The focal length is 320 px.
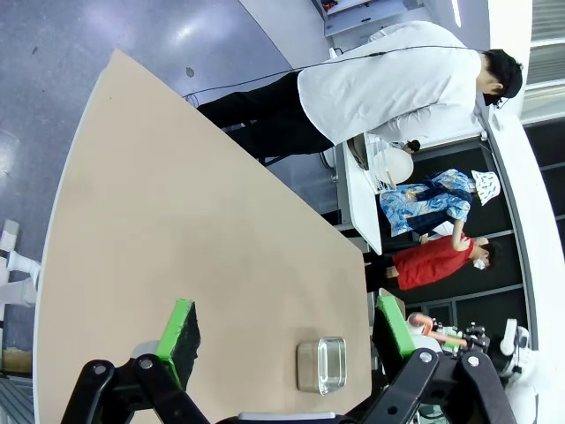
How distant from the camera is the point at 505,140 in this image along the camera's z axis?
3.926 meters

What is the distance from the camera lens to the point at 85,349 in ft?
0.846

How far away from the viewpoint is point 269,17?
2856 mm

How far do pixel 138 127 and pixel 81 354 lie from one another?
284 millimetres

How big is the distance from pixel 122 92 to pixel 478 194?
2211 mm

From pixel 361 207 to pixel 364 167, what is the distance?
0.907 feet

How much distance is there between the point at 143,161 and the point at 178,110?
0.395 ft

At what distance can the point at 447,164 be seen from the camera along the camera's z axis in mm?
4635

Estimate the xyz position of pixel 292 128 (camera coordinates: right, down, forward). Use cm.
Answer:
(3.9, -32.6, 115.2)

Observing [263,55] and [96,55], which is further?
[263,55]

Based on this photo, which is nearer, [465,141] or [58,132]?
[58,132]

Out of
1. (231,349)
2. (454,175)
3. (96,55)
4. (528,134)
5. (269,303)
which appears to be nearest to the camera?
(231,349)

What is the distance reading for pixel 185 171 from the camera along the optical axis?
1.484ft

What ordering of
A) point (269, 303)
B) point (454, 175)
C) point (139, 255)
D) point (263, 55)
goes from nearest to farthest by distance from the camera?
point (139, 255), point (269, 303), point (454, 175), point (263, 55)

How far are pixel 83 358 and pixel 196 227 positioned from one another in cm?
24.6

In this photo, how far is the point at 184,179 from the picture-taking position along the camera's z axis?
1.474ft

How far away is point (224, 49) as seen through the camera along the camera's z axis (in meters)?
2.226

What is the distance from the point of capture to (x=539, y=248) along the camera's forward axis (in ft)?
10.663

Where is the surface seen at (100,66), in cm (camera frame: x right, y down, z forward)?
(-82.7, -68.3, 118.3)

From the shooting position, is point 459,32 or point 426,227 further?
point 459,32

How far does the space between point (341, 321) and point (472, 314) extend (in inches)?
152.84

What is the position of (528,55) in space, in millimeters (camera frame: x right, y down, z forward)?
(2890, -1897, 2599)

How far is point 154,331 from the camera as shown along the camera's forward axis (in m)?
0.344
